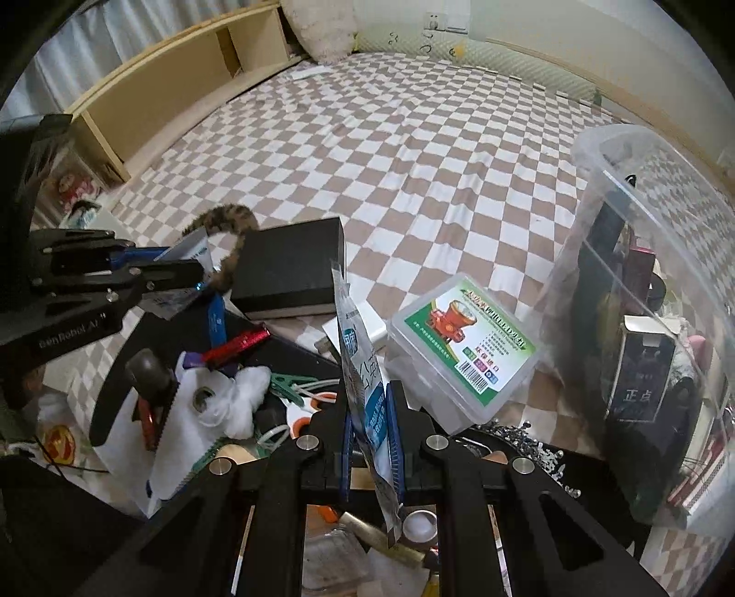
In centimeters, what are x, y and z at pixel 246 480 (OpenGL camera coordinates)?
(-3.3, -4.5, -6.2)

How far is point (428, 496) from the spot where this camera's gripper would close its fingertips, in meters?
0.07

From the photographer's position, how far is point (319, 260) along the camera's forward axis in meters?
0.27

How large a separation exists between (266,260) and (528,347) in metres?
0.26

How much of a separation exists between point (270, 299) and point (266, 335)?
41 millimetres

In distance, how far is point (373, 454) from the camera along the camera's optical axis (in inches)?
3.51

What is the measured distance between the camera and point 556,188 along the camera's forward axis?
0.35m

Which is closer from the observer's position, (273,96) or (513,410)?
(513,410)

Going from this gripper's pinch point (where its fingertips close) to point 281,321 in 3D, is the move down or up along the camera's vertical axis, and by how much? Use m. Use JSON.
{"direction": "up", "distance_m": 0.031}

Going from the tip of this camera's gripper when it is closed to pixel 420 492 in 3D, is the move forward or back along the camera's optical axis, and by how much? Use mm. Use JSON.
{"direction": "back", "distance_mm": 67}

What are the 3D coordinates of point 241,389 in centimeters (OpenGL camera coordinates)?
(-11.2, -6.5, -22.4)

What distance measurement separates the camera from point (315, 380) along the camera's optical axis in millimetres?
256

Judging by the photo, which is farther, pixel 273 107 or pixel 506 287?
pixel 273 107

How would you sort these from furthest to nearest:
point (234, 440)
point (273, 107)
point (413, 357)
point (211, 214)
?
point (273, 107)
point (211, 214)
point (234, 440)
point (413, 357)

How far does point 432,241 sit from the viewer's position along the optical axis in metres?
0.32

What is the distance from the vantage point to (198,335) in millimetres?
290

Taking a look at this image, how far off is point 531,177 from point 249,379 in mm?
477

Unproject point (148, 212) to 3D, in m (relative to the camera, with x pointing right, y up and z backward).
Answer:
(-0.435, 0.203, -0.404)

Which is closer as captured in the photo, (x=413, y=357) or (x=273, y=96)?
(x=413, y=357)

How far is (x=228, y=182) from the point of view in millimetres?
422

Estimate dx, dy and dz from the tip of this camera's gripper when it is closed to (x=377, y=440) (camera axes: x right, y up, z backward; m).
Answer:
(0.002, -0.006, 0.038)

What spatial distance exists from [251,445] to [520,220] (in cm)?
40.6

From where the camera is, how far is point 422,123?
1.485 feet

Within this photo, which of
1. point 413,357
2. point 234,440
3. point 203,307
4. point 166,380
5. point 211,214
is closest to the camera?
point 413,357

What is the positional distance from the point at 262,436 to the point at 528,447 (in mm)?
231

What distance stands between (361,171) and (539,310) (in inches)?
12.65

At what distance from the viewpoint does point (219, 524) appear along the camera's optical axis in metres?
0.04
